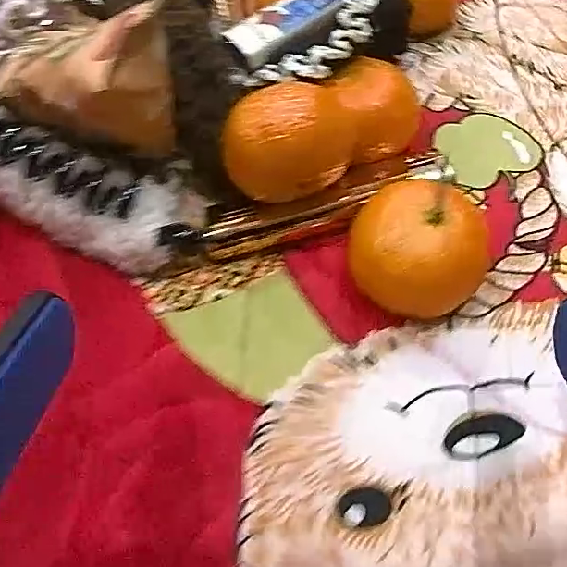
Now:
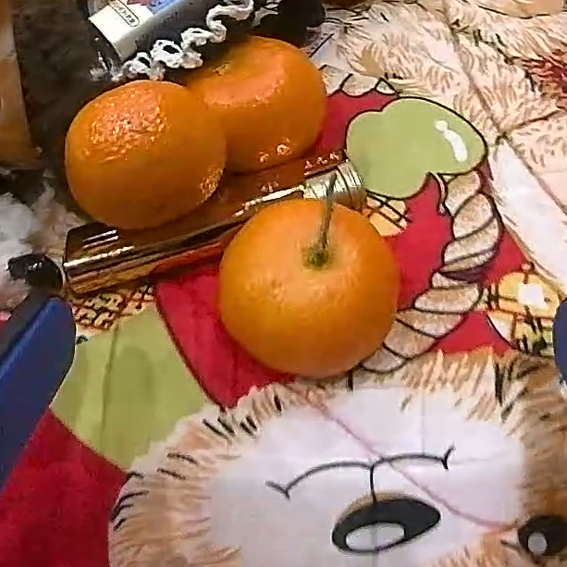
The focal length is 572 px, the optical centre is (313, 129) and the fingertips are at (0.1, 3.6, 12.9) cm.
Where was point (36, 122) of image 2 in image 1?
[180, 116]
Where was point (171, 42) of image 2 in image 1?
[300, 56]
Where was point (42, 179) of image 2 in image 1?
[169, 169]
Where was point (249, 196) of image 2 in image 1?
[364, 181]
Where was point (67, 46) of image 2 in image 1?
[210, 54]
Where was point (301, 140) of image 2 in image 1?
[402, 140]
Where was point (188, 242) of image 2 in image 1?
[315, 216]
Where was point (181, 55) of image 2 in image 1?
[312, 67]
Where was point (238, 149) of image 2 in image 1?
[360, 143]
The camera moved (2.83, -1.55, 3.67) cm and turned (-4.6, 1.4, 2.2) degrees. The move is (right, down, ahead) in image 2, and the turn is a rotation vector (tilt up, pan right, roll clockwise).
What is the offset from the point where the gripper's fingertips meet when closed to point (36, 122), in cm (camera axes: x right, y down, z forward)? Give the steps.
Same point in image 1: (180, 116)
Lens distortion: too large to triangulate
Depth by eye ≈ 14.4 cm
Right of the camera ≈ -7.6 cm
Down from the camera ≈ -0.2 cm
Offset = (right, down, depth) − fingertips = (-7.6, -0.2, 14.4) − (0.1, 3.6, 12.9) = (-7.7, -3.8, 1.5) cm
Between the fingers? no
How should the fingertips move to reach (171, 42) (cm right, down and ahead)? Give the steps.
Same point in image 1: (300, 56)
Lens distortion: small
With the camera's turn undone = (300, 56) rotated by (4.6, -1.4, -2.2) degrees = (282, 9)
Parallax in x = 282 − 171 = 111 px
Pixels from centre = 282 − 313 = -31 px
Depth = (focal length × move right − pixels from centre × move ahead) ÷ parallax = (572 × 2.83 − (-31) × 3.67) ÷ 111 = (1618.76 − (-113.77)) ÷ 111 = 1732.53 ÷ 111 = 15.6 cm
Right of the camera ≈ -4.0 cm
Down from the camera ≈ -2.5 cm
Offset = (right, down, depth) − fingertips = (-4.0, -2.5, 15.6) − (0.1, 3.6, 12.9) = (-4.1, -6.1, 2.7) cm
Between the fingers? no
